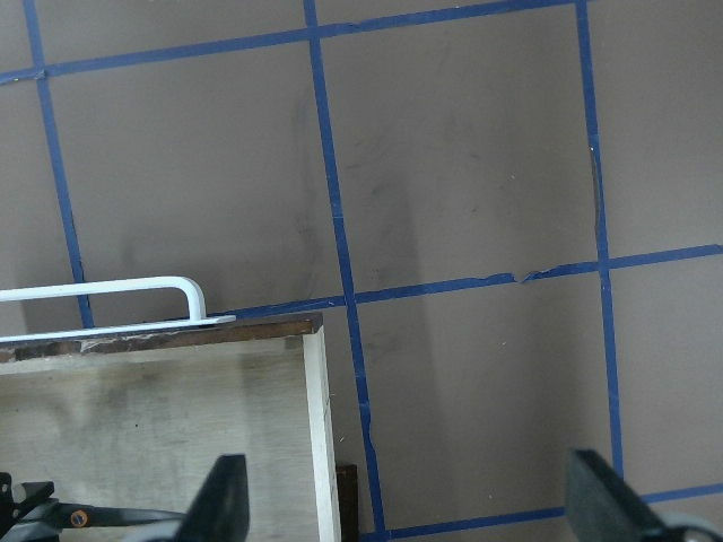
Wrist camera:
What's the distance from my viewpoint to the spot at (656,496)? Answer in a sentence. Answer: The spot at (656,496) appears at a camera distance of 0.514m.
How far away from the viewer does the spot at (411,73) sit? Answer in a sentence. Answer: The picture puts the spot at (411,73) at a depth of 0.465m.
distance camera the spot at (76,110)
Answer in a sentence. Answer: The picture puts the spot at (76,110) at a depth of 0.464m.
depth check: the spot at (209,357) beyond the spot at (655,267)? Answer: no
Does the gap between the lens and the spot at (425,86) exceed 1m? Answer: no
